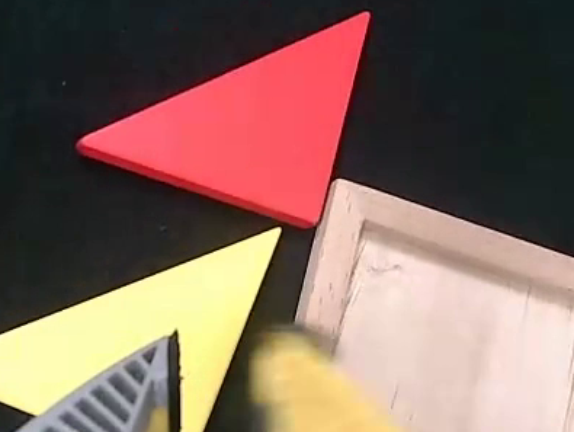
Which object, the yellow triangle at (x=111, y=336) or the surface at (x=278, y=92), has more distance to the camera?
the surface at (x=278, y=92)
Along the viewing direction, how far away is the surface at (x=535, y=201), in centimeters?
~20.6 centimeters
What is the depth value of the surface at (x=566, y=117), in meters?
~0.216 meters
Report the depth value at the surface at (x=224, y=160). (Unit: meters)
~0.175 meters
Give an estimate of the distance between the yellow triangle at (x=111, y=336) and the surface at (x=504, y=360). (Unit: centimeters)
~10.9 centimeters
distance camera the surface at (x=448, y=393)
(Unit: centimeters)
~18.4 centimeters
